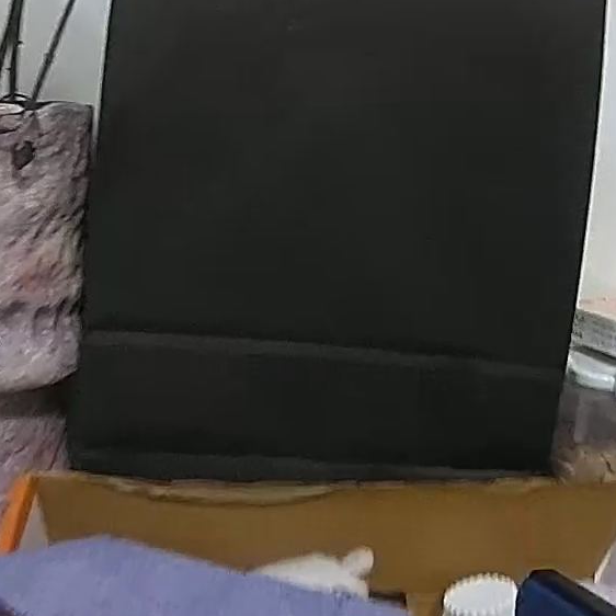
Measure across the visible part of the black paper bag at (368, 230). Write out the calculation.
Real span ≈ 25.4 cm
Opposite edges: (88, 202), (584, 252)
Apparent span = √((584 − 88)² + (252 − 202)²) = 499 px
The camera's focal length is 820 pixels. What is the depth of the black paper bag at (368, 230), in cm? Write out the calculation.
Depth = focal length × real span / apparent span = 820 × 25.4 / 499 = 41.7 cm
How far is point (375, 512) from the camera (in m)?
0.40
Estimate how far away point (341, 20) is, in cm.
37.6
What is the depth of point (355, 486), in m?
0.39
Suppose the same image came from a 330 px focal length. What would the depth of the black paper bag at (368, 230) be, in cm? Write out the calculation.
Depth = focal length × real span / apparent span = 330 × 25.4 / 499 = 16.8 cm
